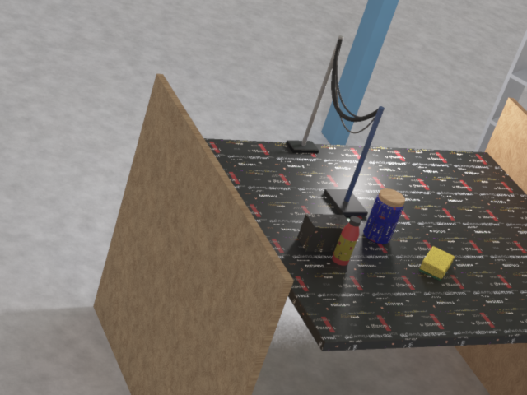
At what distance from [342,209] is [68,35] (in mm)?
2359

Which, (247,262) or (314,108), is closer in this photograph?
(247,262)

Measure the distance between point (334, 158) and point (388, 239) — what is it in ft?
1.47

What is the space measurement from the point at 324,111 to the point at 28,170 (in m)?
1.61

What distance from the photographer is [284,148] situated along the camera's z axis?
373.0cm

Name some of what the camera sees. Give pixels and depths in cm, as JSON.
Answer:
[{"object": "box", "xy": [321, 231], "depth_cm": 325.0}, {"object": "bottle", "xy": [347, 242], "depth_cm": 322.9}]

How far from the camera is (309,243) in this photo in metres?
3.26

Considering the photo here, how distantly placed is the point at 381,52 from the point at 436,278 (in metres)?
3.14

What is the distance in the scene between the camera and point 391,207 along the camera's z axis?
131.85 inches

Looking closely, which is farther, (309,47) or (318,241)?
(309,47)

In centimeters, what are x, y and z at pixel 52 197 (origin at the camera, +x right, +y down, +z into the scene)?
(-73.9, -0.1, 432.6)

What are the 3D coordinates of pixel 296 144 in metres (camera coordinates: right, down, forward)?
(0.098, -0.161, 3.741)

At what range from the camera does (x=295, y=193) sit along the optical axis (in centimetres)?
351.6

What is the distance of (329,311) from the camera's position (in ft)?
10.06

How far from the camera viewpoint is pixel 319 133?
5.34 meters

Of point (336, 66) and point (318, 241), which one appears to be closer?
point (318, 241)

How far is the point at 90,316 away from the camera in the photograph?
12.551 feet

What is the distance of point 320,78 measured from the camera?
583.4 cm
